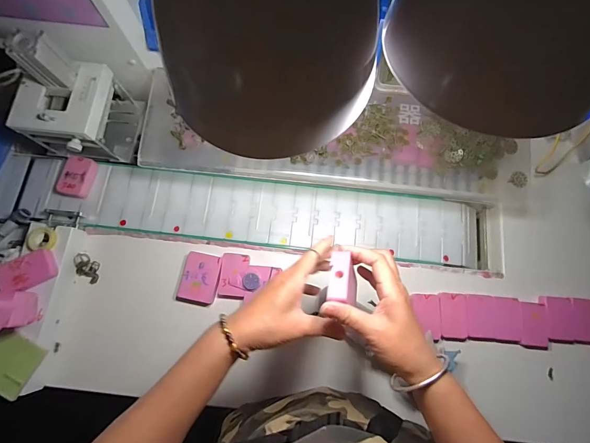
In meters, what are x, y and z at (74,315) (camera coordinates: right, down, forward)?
(-0.371, 0.158, 0.573)

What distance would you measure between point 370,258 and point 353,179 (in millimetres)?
281

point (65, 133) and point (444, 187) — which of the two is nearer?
point (65, 133)

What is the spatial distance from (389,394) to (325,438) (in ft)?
0.815

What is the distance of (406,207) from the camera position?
0.594 m

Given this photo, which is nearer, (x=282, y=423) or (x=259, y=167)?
(x=282, y=423)

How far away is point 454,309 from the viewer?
0.546 meters

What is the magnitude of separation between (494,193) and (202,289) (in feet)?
1.807

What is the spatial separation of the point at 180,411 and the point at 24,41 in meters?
0.540

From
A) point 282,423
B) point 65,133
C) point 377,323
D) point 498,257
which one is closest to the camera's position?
point 377,323

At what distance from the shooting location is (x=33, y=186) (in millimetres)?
638

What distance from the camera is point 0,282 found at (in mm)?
509

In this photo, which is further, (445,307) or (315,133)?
(445,307)

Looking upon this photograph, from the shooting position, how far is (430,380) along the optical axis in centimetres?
31.7

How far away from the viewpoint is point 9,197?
0.622 metres

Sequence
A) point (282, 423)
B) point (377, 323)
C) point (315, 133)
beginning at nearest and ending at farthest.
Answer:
point (315, 133), point (377, 323), point (282, 423)

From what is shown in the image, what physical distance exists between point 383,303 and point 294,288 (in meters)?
0.094

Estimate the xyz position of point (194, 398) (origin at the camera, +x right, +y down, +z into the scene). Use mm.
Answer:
(-96, 170, 325)

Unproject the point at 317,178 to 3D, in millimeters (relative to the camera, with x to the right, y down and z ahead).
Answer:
(42, -80, 615)

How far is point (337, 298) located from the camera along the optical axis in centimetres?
33.8

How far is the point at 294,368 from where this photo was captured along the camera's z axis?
21.74 inches

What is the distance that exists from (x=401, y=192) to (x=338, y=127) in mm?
466

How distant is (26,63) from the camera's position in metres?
0.485
